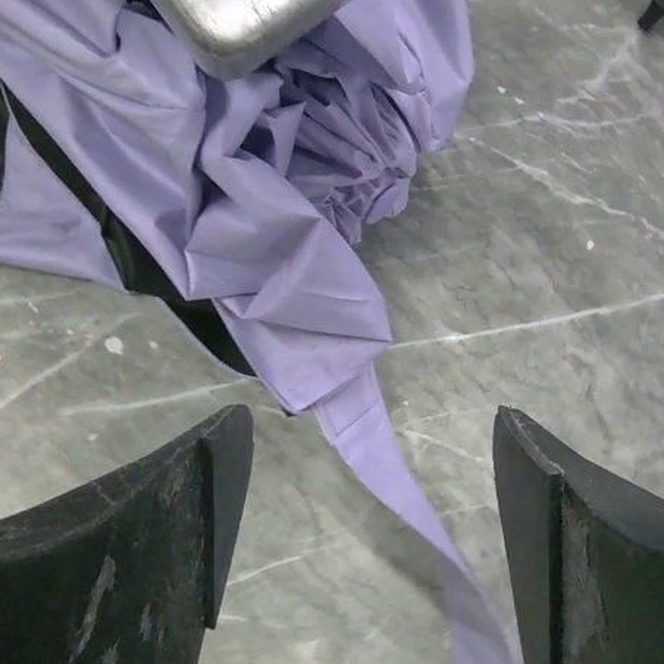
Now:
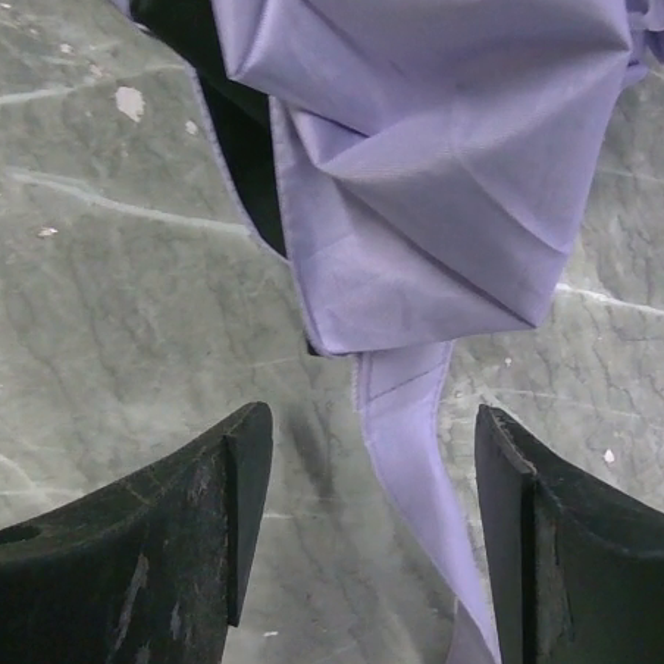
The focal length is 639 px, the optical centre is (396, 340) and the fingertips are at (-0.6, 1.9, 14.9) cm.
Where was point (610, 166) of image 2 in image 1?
[422, 255]
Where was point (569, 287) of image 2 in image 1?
[427, 340]
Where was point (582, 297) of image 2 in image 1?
[439, 343]
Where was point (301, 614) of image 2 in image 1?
[333, 621]
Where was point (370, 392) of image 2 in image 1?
[336, 428]
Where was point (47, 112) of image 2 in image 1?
[71, 370]
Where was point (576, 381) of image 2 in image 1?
[459, 397]
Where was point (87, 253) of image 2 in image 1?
[118, 440]
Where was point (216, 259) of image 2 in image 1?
[195, 414]
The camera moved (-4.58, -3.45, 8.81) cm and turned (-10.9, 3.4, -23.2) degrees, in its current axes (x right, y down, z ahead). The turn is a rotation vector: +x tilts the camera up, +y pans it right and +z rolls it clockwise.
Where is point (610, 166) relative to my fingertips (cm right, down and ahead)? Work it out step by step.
Match in image 1: (422, 255)
Lens distortion: small
Corrected for the turn = (422, 255) rotated by (10.9, -3.4, 23.2) degrees = (443, 141)
Disparity in x = 443 - 610 = -167 px
Pixels from centre = 443 - 396 = 47 px
Depth = (focal length · move right - pixels from centre · move ahead) / disparity = (639 · (-4.58) - 47 · 8.81) / (-167) = (-2926.62 - 414.07) / (-167) = -3340.69 / (-167) = 20.0 cm
Right of the camera = (x - centre x) · depth / focal length = (610 - 396) · 20.0 / 639 = 6.7 cm
Down from the camera = (y - centre y) · depth / focal length = (166 - 340) · 20.0 / 639 = -5.4 cm
Offset = (right, down, depth) - fingertips = (6.7, -5.4, 20.0) - (-0.6, 1.9, 14.9) = (7.3, -7.3, 5.1) cm
Would the fingertips close on that exact spot? no
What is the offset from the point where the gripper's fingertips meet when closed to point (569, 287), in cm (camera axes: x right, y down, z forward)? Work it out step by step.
Match in image 1: (427, 340)
Lens distortion: small
Corrected for the turn = (427, 340) rotated by (10.9, -3.4, 23.2) degrees = (412, 225)
Disparity in x = 412 - 569 = -157 px
Pixels from centre = 412 - 396 = 16 px
Depth = (focal length · move right - pixels from centre · move ahead) / disparity = (639 · (-4.58) - 16 · 8.81) / (-157) = (-2926.62 - 140.96) / (-157) = -3067.58 / (-157) = 19.5 cm
Right of the camera = (x - centre x) · depth / focal length = (569 - 396) · 19.5 / 639 = 5.3 cm
Down from the camera = (y - centre y) · depth / focal length = (287 - 340) · 19.5 / 639 = -1.6 cm
Offset = (right, down, depth) - fingertips = (5.3, -1.6, 19.5) - (-0.6, 1.9, 14.9) = (5.9, -3.5, 4.6) cm
Would the fingertips close on that exact spot? no
